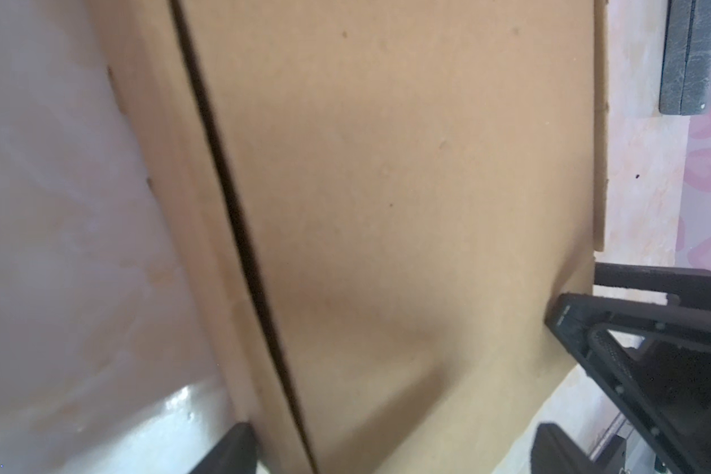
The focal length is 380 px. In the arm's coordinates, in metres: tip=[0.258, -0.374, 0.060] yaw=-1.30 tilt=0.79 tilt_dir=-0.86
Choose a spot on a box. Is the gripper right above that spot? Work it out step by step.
Box: pixel (391, 153)
Spot straight below the gripper: (381, 441)
Error right in the picture: about 0.001 m
Error up in the picture: about 0.067 m
Picture right, in the arm's axes = (cos(yaw), sin(yaw)) = (cos(-1.30), sin(-1.30)) = (0.267, -0.964)
Picture up, in the arm's axes = (-sin(yaw), cos(yaw)) = (0.964, 0.267)
Move = error right * picture right + error up * picture up = 0.001 * (0.267, -0.964) + 0.067 * (0.964, 0.267) = (0.065, 0.017) m
Goal = tip + move = (0.258, -0.374) + (0.065, 0.017) = (0.323, -0.357) m
Length of the move = sqrt(0.065^2 + 0.017^2) = 0.067 m
Lined up (within 0.02 m)? 0.067 >= 0.02, so no
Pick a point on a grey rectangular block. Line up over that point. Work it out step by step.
Grey rectangular block: pixel (699, 2)
Spot straight below the gripper: (381, 441)
Error right in the picture: about 0.370 m
Error up in the picture: about 0.192 m
Picture right, in the arm's axes = (cos(yaw), sin(yaw)) = (cos(-1.30), sin(-1.30)) = (0.267, -0.964)
Picture up, in the arm's axes = (-sin(yaw), cos(yaw)) = (0.964, 0.267)
Move = error right * picture right + error up * picture up = 0.370 * (0.267, -0.964) + 0.192 * (0.964, 0.267) = (0.284, -0.305) m
Goal = tip + move = (0.258, -0.374) + (0.284, -0.305) = (0.542, -0.679) m
Length of the move = sqrt(0.284^2 + (-0.305)^2) = 0.417 m
Lined up already (within 0.02 m)? 0.417 >= 0.02, so no
